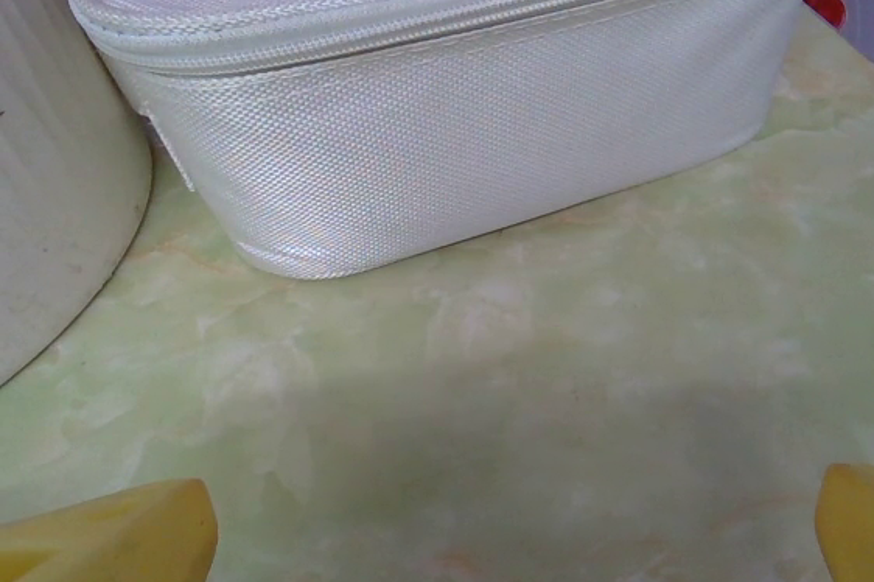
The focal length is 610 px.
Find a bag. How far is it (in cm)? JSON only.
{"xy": [384, 77], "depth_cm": 15.9}
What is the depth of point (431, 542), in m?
0.149
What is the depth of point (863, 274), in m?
0.198
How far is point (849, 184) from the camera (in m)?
0.226
